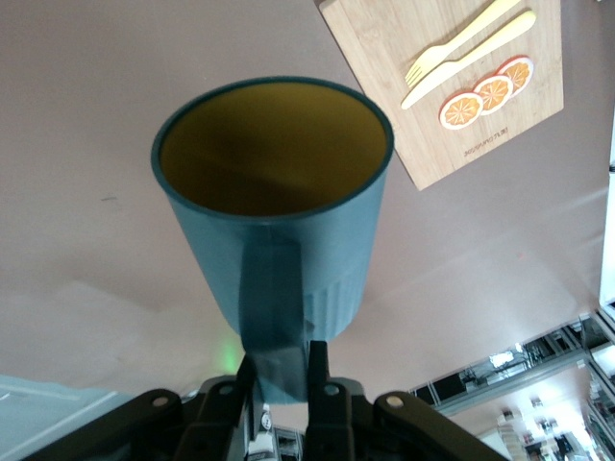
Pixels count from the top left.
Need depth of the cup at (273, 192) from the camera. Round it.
approx. 18 cm
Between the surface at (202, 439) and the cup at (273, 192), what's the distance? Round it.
approx. 11 cm
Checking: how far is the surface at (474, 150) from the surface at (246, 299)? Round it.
approx. 56 cm
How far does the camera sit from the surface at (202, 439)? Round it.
approx. 9 cm
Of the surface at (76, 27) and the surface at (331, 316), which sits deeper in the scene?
the surface at (76, 27)
